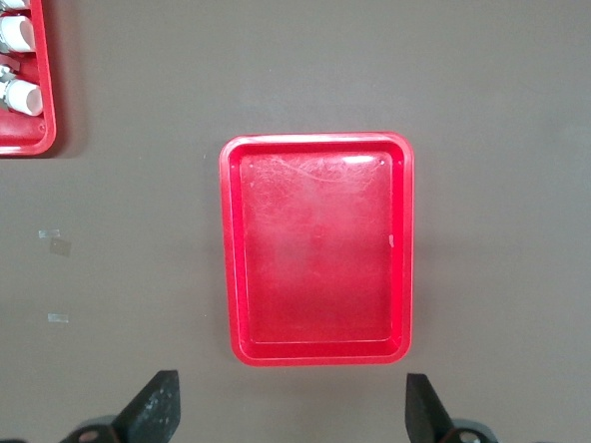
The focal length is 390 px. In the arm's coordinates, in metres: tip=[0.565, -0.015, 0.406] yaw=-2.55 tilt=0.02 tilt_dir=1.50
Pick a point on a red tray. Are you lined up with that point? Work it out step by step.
Red tray: pixel (317, 205)
Where the gripper would land: (315, 244)
Error right in the picture ≈ 0.005 m
Error up in the picture ≈ 0.059 m
Picture right, in the arm's axes = (cos(yaw), sin(yaw)) = (cos(-2.55), sin(-2.55)) = (-0.830, -0.558)
Picture up, in the arm's axes = (-sin(yaw), cos(yaw)) = (0.558, -0.830)
Move = error right · picture right + error up · picture up = 0.005 · (-0.830, -0.558) + 0.059 · (0.558, -0.830) = (0.029, -0.052) m
New position = tip + move = (0.565, -0.015) + (0.029, -0.052) = (0.594, -0.067) m
Distance to move = √(0.029² + (-0.052)²) = 0.060 m
Lined up (within 0.02 m)? 0.060 ≥ 0.02, so no
